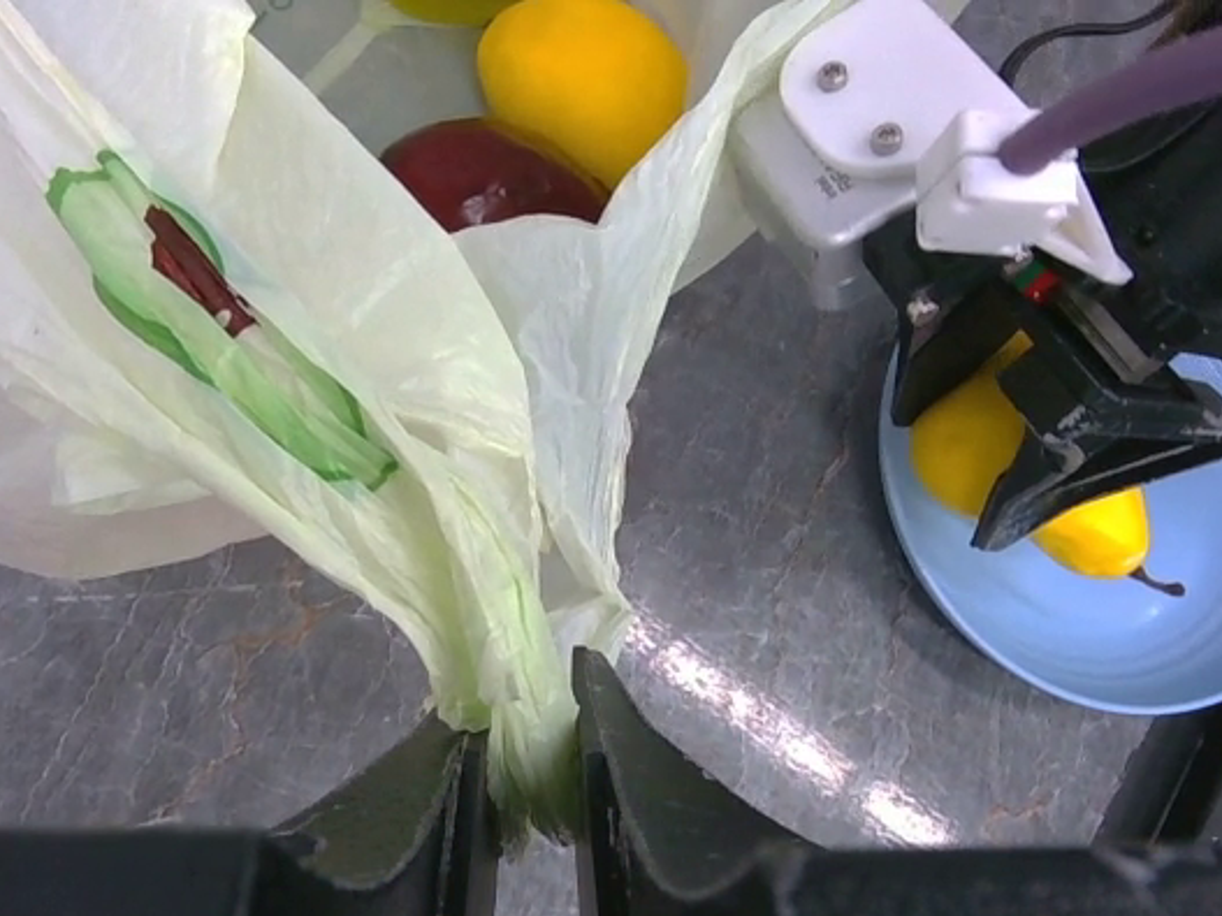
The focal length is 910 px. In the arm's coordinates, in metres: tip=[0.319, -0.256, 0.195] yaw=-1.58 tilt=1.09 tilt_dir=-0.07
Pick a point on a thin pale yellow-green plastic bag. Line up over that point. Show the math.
Thin pale yellow-green plastic bag: at (258, 325)
Going straight down, the gripper lands at: (536, 673)
Offset right in the image ~ -0.043 m
Offset up in the image ~ 0.051 m
Image right, in the arm's axes = (cos(yaw), sin(yaw)) = (cos(-1.58), sin(-1.58)) = (-0.009, -1.000)
Image up, in the arm's axes = (-sin(yaw), cos(yaw)) = (1.000, -0.009)
Move = offset right * image right + offset up * image up = -0.043 * (-0.009, -1.000) + 0.051 * (1.000, -0.009) = (0.051, 0.043) m
Target = tip + move = (0.319, -0.256) + (0.051, 0.043) = (0.370, -0.213) m
Distance to move = sqrt(0.051**2 + 0.043**2) = 0.067 m
Lined up to begin with (within 0.02 m)? 0.067 >= 0.02, so no
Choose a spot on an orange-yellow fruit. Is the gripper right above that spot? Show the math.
Orange-yellow fruit: at (580, 80)
Going straight down, the gripper lands at: (536, 673)
Offset right in the image ~ 0.027 m
Offset up in the image ~ 0.212 m
Image right, in the arm's axes = (cos(yaw), sin(yaw)) = (cos(-1.58), sin(-1.58)) = (-0.009, -1.000)
Image up, in the arm's axes = (-sin(yaw), cos(yaw)) = (1.000, -0.009)
Move = offset right * image right + offset up * image up = 0.027 * (-0.009, -1.000) + 0.212 * (1.000, -0.009) = (0.212, -0.029) m
Target = tip + move = (0.319, -0.256) + (0.212, -0.029) = (0.531, -0.285) m
Distance to move = sqrt(0.212**2 + (-0.029)**2) = 0.214 m
Lined up (within 0.02 m)? 0.214 >= 0.02, so no
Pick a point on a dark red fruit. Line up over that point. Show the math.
Dark red fruit: at (490, 175)
Going straight down, the gripper lands at: (536, 673)
Offset right in the image ~ -0.004 m
Offset up in the image ~ 0.173 m
Image right, in the arm's axes = (cos(yaw), sin(yaw)) = (cos(-1.58), sin(-1.58)) = (-0.009, -1.000)
Image up, in the arm's axes = (-sin(yaw), cos(yaw)) = (1.000, -0.009)
Move = offset right * image right + offset up * image up = -0.004 * (-0.009, -1.000) + 0.173 * (1.000, -0.009) = (0.173, 0.002) m
Target = tip + move = (0.319, -0.256) + (0.173, 0.002) = (0.492, -0.254) m
Distance to move = sqrt(0.173**2 + 0.002**2) = 0.173 m
Lined up to begin with (within 0.02 m)? 0.173 >= 0.02, so no
